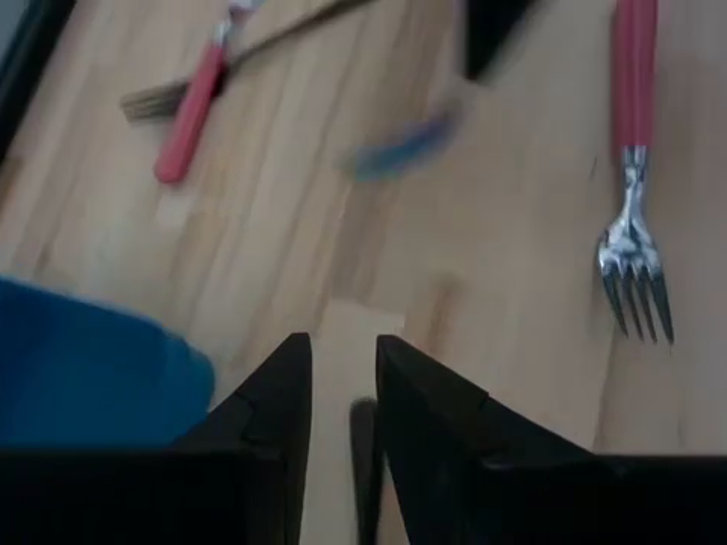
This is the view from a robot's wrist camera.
[INFO] the red-handled fork @ column 171, row 168 distance (gripper tips): 22.3 cm
